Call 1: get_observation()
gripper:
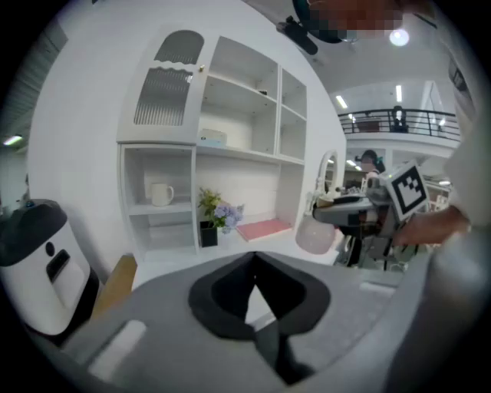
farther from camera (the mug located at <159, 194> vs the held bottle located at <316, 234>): The mug.
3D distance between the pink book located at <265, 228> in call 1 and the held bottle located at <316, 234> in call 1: 75.8 centimeters.
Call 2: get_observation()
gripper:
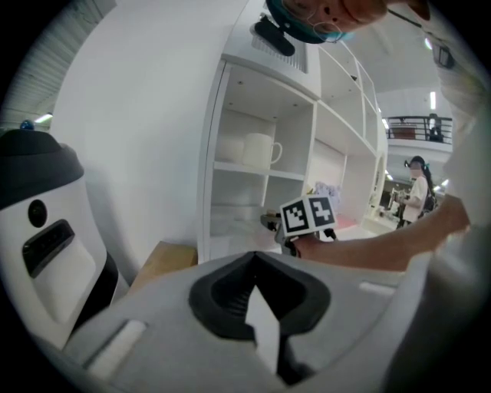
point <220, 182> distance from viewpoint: 46.5 centimeters.
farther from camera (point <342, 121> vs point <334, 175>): Point <334, 175>.
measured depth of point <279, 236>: 25.0 centimeters.
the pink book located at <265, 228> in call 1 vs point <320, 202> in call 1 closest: Point <320, 202> in call 1.
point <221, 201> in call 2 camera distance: 48.4 centimeters.
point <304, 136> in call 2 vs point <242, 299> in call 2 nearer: Point <242, 299> in call 2.
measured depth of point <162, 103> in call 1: 31.3 centimeters.
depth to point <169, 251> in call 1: 50.9 centimeters.
